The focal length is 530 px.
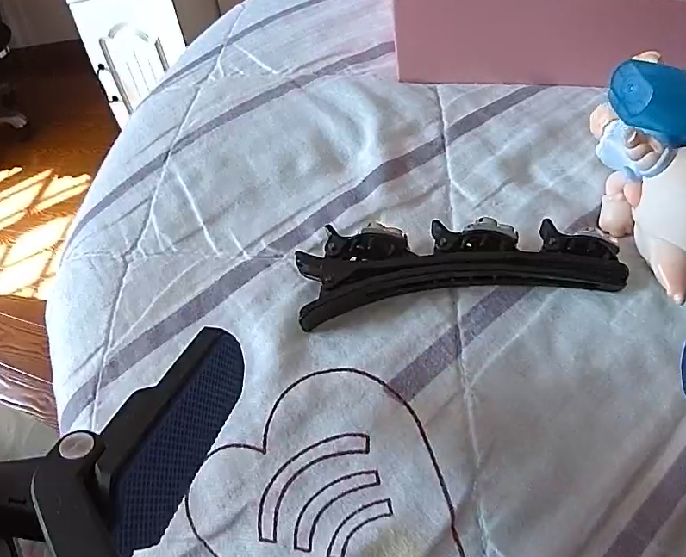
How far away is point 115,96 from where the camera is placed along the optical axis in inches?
45.25

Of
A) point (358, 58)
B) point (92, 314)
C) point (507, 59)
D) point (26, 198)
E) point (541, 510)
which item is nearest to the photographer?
point (541, 510)

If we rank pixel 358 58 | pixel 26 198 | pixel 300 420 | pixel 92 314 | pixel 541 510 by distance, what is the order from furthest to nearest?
pixel 26 198
pixel 358 58
pixel 92 314
pixel 300 420
pixel 541 510

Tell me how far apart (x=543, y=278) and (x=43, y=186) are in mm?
1523

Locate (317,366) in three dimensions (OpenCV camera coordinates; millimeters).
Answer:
(-7, 23, 138)

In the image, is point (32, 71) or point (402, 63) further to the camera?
point (32, 71)

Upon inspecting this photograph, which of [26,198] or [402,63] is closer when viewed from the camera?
[402,63]

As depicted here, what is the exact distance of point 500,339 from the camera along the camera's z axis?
0.134 metres

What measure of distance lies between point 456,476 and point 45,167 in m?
1.597

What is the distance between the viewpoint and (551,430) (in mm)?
117

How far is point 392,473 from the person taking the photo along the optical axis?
0.119 metres

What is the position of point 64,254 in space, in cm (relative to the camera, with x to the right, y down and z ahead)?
(-10.8, -0.4, 18.4)

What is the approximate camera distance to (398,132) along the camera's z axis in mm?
185

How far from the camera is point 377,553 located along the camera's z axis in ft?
0.353

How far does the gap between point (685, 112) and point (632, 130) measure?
0.054 ft

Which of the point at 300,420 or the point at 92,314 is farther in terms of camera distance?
the point at 92,314

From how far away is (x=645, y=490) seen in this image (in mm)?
103

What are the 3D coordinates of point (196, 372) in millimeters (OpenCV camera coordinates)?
(-28, 19, 99)

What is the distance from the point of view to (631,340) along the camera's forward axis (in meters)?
0.126

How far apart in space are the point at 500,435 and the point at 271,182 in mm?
110

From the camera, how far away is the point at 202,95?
0.711ft

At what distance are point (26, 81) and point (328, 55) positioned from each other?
2.039 metres

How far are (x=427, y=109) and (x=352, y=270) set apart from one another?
0.083 metres
